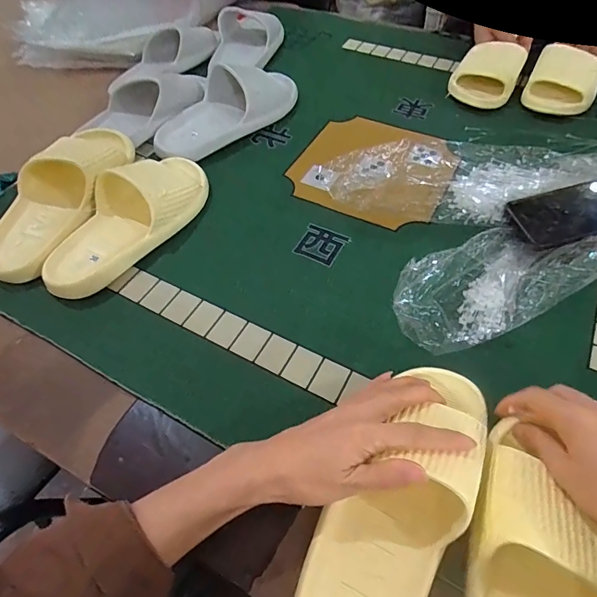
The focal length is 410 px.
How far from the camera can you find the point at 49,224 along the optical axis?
50.3 cm

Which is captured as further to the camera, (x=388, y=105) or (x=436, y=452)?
(x=388, y=105)

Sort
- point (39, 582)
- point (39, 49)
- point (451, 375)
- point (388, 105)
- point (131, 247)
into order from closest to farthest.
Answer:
point (39, 582) → point (451, 375) → point (131, 247) → point (388, 105) → point (39, 49)

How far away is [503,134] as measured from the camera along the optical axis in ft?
2.155

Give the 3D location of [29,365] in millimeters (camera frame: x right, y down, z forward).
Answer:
(-267, 66, 411)

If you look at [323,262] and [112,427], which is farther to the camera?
[323,262]

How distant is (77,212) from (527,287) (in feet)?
1.749

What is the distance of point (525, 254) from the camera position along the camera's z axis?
0.474m

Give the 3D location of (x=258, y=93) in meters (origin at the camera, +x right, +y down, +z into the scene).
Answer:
(-0.062, -0.321, 0.647)

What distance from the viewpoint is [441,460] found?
0.298m

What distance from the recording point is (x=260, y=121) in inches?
26.05

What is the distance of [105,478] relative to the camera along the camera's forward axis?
369 millimetres

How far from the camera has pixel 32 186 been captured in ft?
1.692

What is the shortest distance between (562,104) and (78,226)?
0.741 metres

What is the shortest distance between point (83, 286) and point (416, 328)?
0.370 metres

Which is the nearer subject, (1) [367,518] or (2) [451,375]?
(1) [367,518]

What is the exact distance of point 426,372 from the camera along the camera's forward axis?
0.393 meters

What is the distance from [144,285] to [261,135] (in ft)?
1.058

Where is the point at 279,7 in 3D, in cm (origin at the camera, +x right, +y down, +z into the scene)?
(-4.5, -67.2, 95.6)

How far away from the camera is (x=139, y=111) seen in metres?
0.645

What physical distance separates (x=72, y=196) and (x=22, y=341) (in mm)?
190

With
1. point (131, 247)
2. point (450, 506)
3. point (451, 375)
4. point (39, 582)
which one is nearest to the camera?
point (39, 582)

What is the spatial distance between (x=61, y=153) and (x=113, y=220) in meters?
0.110
